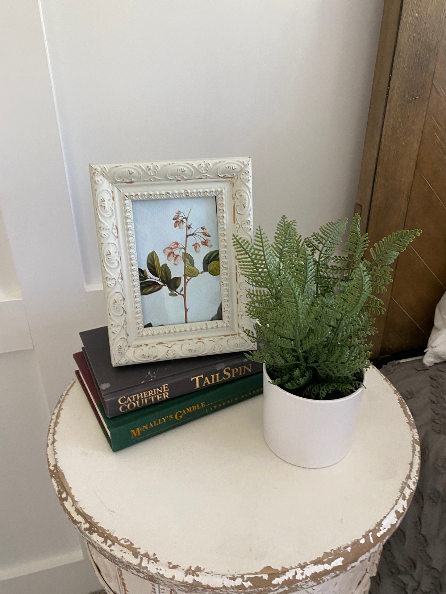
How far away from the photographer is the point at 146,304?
65 cm

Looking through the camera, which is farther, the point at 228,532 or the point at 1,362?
the point at 1,362

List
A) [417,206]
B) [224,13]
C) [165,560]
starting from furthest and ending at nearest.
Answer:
[417,206] > [224,13] > [165,560]

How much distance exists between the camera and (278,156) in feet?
2.99

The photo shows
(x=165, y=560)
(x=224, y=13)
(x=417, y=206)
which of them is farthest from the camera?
(x=417, y=206)

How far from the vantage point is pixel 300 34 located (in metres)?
0.82

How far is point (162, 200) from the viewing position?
62 cm

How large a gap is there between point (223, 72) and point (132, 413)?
0.68 meters

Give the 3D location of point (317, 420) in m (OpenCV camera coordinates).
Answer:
(0.12, 0.16, 0.53)

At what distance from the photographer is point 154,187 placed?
0.61 m

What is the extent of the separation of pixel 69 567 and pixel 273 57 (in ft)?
4.73

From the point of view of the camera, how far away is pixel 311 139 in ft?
3.01

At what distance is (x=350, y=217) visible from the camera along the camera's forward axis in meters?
1.02

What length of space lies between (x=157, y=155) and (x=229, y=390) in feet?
1.67

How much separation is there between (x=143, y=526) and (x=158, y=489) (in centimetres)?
6

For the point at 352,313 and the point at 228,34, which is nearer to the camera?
the point at 352,313

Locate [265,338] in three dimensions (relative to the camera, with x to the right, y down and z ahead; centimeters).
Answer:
(6, 6, 56)

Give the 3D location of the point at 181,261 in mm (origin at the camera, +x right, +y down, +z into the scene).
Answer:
(-66, -57, 647)

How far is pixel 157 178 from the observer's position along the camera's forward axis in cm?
60

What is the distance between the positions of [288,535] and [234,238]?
1.28 feet

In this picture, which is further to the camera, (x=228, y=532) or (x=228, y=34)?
(x=228, y=34)

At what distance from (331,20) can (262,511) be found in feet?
2.99

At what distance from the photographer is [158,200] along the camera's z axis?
0.62m
